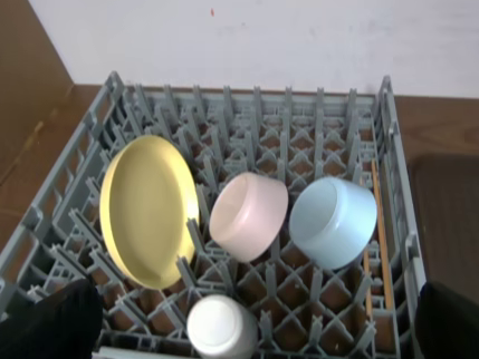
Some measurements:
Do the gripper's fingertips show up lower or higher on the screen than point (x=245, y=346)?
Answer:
Higher.
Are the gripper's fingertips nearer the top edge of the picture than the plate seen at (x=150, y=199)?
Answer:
No.
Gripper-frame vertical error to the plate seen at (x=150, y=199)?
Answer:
Down by 0.159m.
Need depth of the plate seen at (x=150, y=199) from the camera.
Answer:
0.459m.
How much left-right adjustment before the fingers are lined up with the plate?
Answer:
Left by 0.130m.
